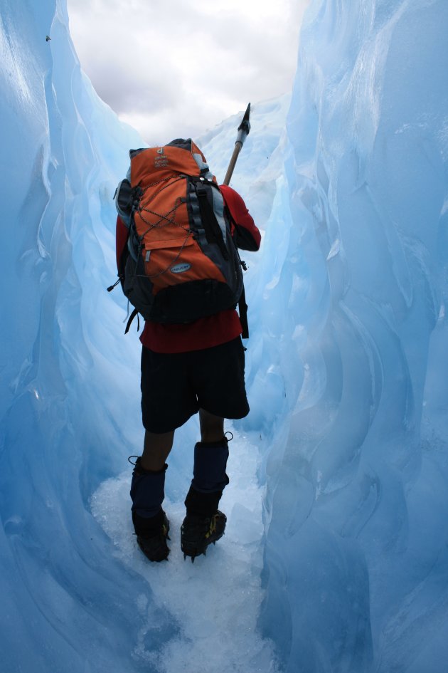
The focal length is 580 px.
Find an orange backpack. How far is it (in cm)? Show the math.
Position in the image: (176, 237)
Edges: (163, 146), (189, 321)
Size in the image = sqrt((189 - 163)**2 + (321 - 146)**2) = 177 px
Physical size ~ 68.0 cm
Distance from the camera = focal length * physical size / size in the image = 580 * 68.0 / 177 = 222.8 cm
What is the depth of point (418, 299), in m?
2.144
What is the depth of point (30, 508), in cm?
245.8
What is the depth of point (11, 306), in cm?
247.3
